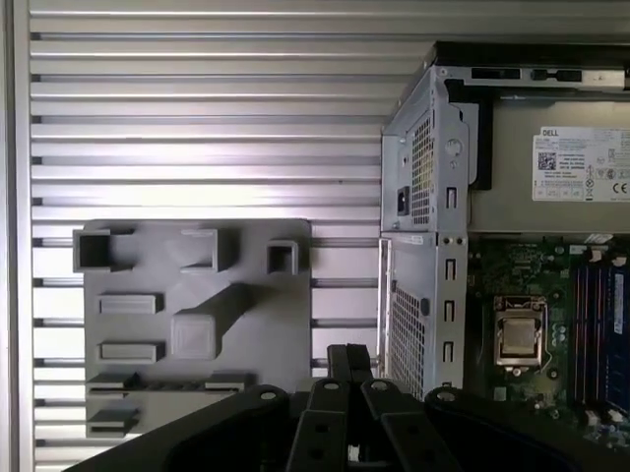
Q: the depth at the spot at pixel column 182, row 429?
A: Its depth is about 9.0 cm.
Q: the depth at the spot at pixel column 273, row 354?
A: Its depth is about 37.2 cm.
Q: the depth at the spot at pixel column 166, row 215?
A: Its depth is about 37.4 cm.
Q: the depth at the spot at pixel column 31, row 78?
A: Its depth is about 37.3 cm.
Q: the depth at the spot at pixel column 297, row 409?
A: Its depth is about 11.1 cm.
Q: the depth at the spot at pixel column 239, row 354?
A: Its depth is about 37.1 cm.
